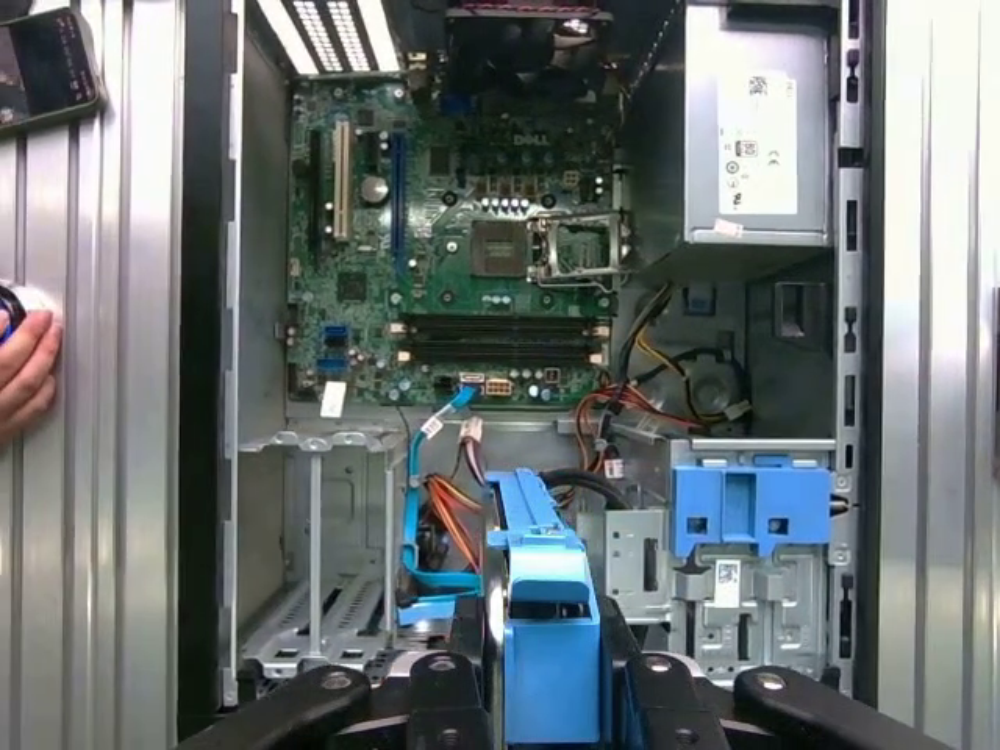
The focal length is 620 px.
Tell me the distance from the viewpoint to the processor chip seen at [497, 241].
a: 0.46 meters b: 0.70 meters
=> a: 0.46 meters
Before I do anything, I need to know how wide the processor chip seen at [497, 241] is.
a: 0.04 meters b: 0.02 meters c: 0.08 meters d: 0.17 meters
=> a: 0.04 meters
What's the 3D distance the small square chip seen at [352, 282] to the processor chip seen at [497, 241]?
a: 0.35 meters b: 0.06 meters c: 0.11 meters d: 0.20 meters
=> c: 0.11 meters
